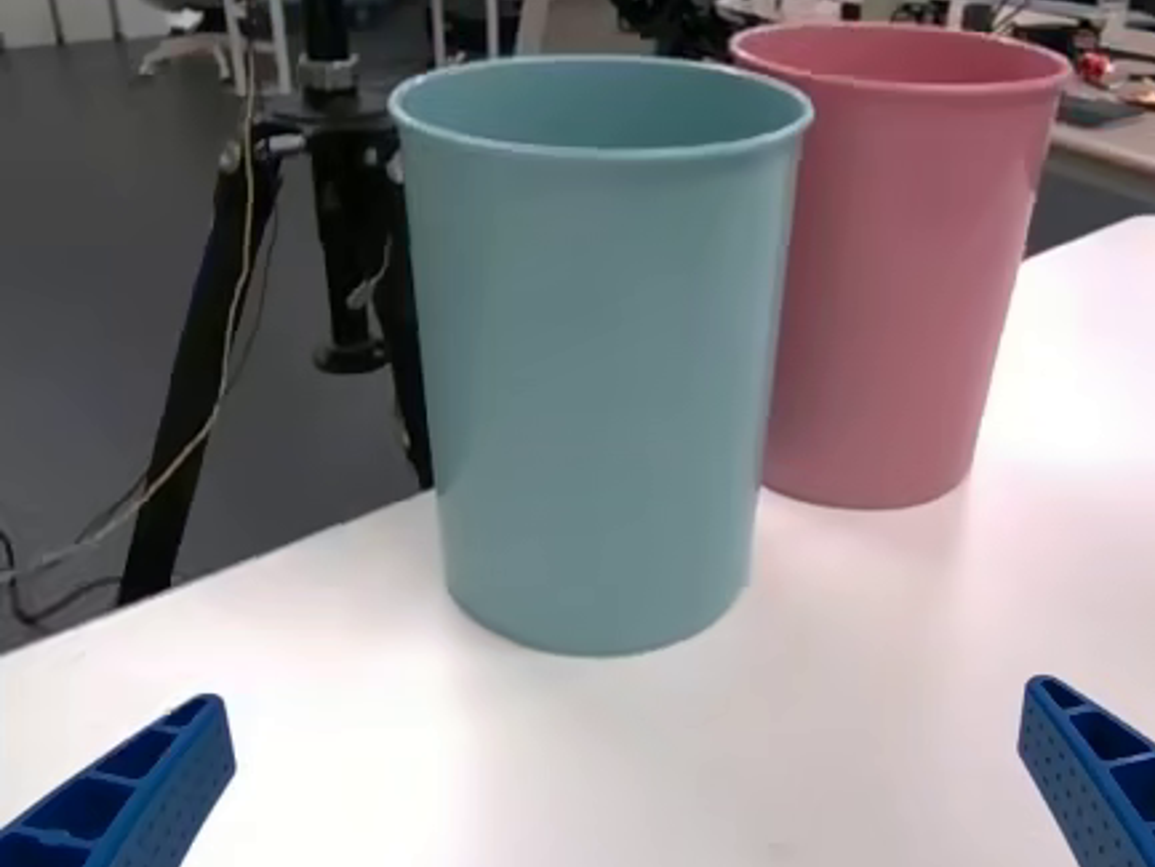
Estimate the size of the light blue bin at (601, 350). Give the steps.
True size ≈ 26.8 cm
Opposite edges: (601, 57), (601, 657)
Apparent size = 657 − 57 = 600 px
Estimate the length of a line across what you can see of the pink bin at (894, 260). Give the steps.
True size ≈ 26.5 cm
Opposite edges: (900, 25), (900, 508)
Apparent size = 508 − 25 = 483 px
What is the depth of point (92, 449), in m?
2.31
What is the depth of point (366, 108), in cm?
78.4
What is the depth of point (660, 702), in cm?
43.3
